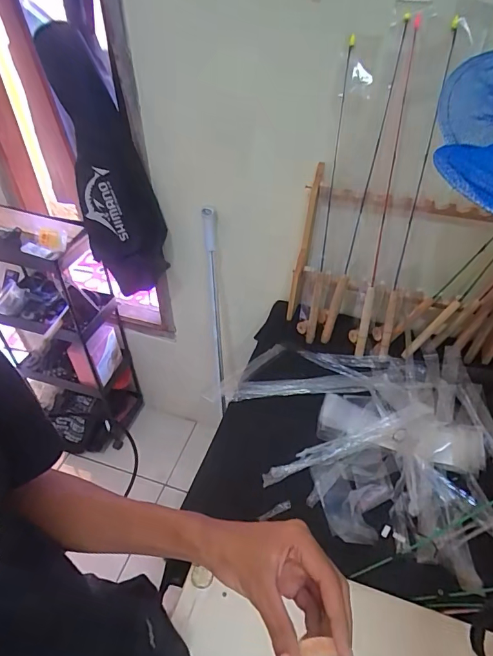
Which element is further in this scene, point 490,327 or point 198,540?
point 490,327

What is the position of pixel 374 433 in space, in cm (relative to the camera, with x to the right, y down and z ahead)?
(22.6, 18.6, 73.4)

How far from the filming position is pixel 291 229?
982 mm

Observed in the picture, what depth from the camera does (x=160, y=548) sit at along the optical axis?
37.4cm

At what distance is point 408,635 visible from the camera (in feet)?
1.988

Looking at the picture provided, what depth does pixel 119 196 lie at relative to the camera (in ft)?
3.104

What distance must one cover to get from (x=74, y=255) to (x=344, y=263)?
697mm

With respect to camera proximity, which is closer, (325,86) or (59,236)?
(325,86)

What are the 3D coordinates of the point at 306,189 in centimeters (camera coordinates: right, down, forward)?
(12.5, -29.1, 87.2)

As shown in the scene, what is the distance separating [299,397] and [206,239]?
43.9cm

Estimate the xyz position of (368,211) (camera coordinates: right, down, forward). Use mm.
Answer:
(247, -236, 839)

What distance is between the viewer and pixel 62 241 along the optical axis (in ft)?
3.510

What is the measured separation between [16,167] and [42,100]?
0.641 feet

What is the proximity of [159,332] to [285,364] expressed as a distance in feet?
1.876

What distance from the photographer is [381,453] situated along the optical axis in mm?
777

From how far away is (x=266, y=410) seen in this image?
83.8 centimetres

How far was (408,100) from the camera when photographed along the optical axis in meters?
0.733

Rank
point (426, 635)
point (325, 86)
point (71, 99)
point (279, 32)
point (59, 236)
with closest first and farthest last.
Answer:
1. point (426, 635)
2. point (279, 32)
3. point (325, 86)
4. point (71, 99)
5. point (59, 236)

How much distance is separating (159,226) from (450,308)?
69.3 centimetres

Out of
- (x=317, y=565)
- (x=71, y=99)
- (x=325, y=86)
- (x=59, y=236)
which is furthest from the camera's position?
(x=59, y=236)

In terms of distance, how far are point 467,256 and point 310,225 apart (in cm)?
32.7

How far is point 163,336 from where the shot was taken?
1.361 meters

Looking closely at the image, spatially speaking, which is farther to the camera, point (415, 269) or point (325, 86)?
point (415, 269)
